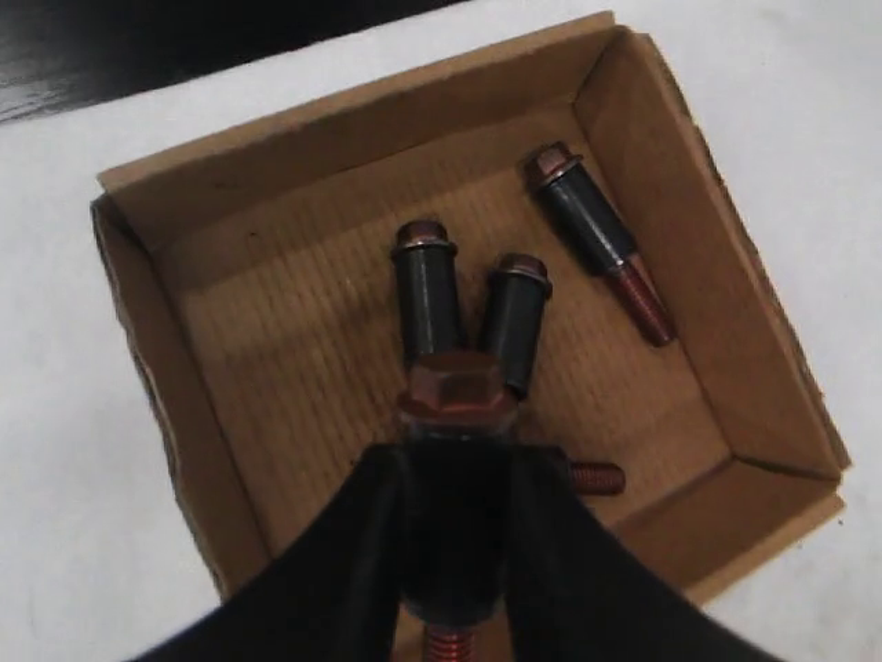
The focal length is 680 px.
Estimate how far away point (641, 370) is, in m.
0.225
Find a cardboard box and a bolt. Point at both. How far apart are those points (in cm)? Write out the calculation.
Cardboard box: at (245, 237), depth ≈ 19.9 cm
Bolt: at (598, 237), depth ≈ 21.1 cm
Difference in the image plane ≈ 10.6 cm
Depth difference = 21.1 − 19.9 = 1.2 cm
Straight-line distance = √(difference in the image plane² + depth difference²) = √(10.6² + 1.2²) = 10.7 cm
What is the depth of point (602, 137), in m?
0.226
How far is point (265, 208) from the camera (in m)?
0.201
